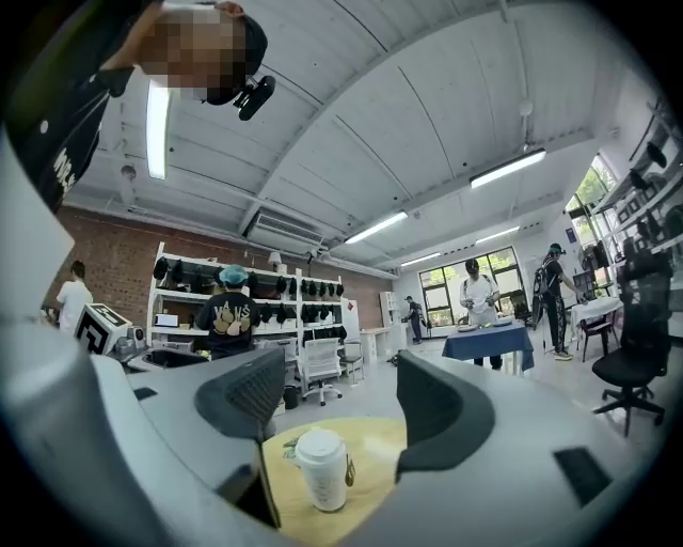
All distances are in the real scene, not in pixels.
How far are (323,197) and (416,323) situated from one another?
491.3cm

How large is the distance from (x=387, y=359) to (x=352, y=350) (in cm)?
132.4

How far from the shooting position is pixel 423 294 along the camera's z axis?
539.9 centimetres

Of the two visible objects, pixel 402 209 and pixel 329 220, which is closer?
pixel 402 209

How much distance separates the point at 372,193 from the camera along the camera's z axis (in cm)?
240.9

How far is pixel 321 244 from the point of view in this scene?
3840 millimetres

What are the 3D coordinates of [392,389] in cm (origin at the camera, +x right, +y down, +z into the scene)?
(78.6, 181.1, 209.5)

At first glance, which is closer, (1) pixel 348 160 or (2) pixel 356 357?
(1) pixel 348 160

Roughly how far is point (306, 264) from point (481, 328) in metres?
3.399

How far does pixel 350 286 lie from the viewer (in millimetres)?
4642

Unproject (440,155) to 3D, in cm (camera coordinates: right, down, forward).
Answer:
(129.8, -150.5, 165.9)

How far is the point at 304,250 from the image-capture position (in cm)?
340.8

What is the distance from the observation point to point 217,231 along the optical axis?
2.356 metres

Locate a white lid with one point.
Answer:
(320, 446)

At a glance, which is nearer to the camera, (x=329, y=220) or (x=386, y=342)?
(x=329, y=220)

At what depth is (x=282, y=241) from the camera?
9.694 feet

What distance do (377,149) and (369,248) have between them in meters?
2.871

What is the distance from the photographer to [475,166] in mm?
1726
